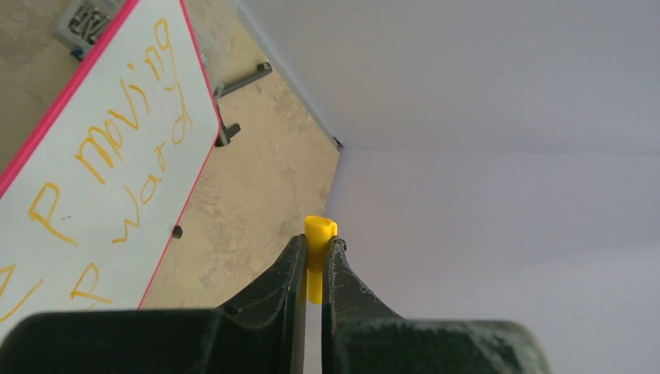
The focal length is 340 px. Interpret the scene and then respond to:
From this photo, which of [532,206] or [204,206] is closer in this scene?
[204,206]

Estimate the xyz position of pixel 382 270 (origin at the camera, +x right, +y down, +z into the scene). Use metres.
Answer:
(0.122, 0.209, 0.867)

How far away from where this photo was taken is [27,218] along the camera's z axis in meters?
0.23

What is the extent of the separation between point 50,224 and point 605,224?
3.039 feet

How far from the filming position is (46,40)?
36.8cm

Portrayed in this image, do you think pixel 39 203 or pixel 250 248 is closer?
pixel 39 203

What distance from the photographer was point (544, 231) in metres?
0.76

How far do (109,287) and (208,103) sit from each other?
273mm

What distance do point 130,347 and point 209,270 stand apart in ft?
2.06

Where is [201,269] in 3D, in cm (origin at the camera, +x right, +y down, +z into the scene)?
(-23.8, 14.2, 59.3)

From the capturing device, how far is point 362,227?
3.080ft

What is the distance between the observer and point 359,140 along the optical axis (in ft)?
3.29

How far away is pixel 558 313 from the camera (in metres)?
0.69

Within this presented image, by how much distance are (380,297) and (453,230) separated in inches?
9.77

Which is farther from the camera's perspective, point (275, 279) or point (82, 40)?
point (82, 40)

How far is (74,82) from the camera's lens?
239 mm

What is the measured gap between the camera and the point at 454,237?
32.71 inches

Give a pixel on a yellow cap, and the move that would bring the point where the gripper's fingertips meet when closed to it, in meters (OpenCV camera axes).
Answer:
[319, 230], offset (0.002, -0.008, -0.011)
